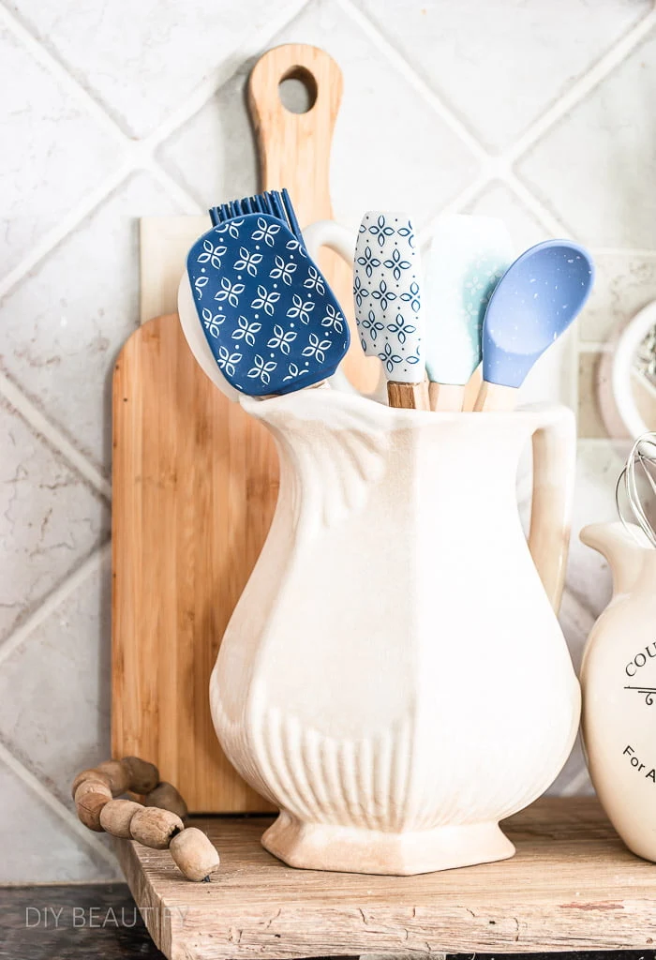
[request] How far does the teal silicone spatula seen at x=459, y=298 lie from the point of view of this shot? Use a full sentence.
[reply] The teal silicone spatula seen at x=459, y=298 has a depth from the camera of 82 centimetres.
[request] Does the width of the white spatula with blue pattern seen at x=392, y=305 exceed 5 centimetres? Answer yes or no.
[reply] no
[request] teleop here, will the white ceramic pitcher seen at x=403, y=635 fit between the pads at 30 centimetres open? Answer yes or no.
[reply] yes
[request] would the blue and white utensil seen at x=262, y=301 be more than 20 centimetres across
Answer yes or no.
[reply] no
